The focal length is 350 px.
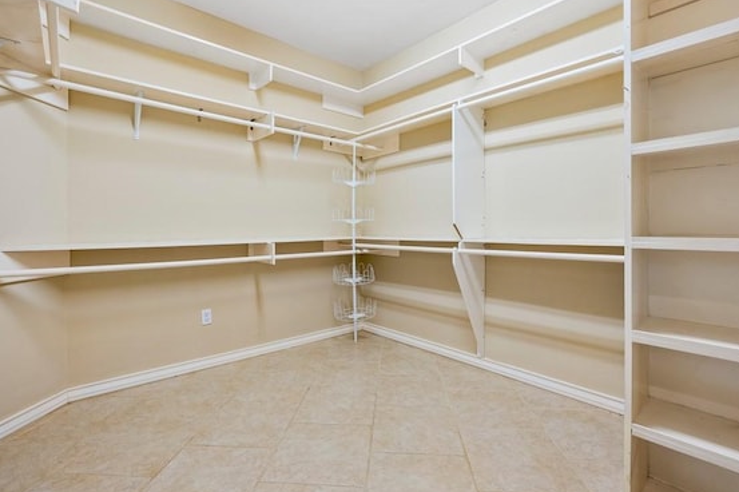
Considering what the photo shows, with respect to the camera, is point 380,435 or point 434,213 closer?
point 380,435

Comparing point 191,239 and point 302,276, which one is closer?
point 191,239

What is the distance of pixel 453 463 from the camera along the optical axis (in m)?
1.57

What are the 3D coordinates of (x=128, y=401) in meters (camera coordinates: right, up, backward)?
(-1.45, -0.94, -2.17)

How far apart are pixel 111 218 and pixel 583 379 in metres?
3.10

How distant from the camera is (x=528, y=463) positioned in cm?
156

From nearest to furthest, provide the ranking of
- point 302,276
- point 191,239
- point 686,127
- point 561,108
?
1. point 686,127
2. point 561,108
3. point 191,239
4. point 302,276

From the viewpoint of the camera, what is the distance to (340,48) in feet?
10.3

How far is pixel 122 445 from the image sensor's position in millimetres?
1724

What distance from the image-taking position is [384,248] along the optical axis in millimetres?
2941

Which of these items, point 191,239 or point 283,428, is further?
point 191,239

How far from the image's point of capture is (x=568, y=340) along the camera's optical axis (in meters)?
2.18

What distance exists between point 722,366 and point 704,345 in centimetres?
30

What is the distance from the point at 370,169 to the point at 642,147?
2604mm

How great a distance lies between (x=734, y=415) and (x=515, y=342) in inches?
50.9

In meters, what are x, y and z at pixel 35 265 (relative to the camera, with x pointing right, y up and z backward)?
(-1.81, -0.10, -1.93)

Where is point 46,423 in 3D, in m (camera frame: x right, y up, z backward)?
(-1.73, -0.94, -1.92)

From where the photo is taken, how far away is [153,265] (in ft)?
7.21

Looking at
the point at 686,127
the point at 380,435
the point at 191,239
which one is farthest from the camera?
the point at 191,239

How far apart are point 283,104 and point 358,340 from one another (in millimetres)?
2239

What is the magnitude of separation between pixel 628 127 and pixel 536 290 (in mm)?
1393

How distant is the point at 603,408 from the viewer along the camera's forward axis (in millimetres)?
2004

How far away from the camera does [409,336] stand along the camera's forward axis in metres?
3.22
